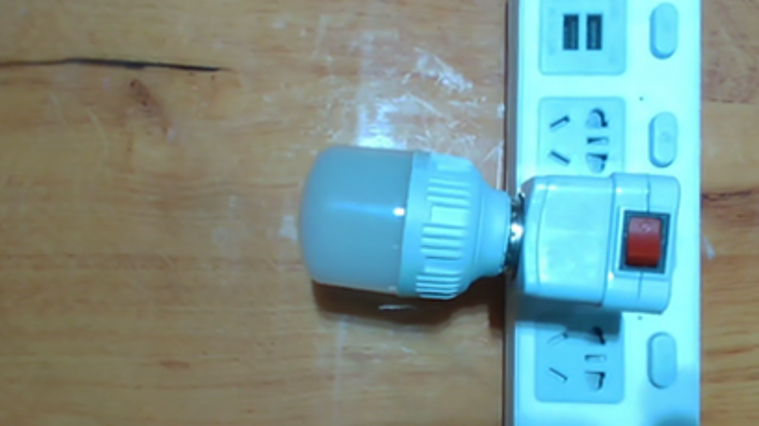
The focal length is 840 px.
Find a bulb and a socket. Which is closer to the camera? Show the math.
Bulb: pixel (400, 224), depth ≈ 26.6 cm
Socket: pixel (598, 45), depth ≈ 32.4 cm
Comparison: 26.6 < 32.4
Answer: bulb
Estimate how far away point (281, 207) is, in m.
0.358
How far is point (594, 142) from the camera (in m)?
0.323
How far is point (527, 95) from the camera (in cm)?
32.4
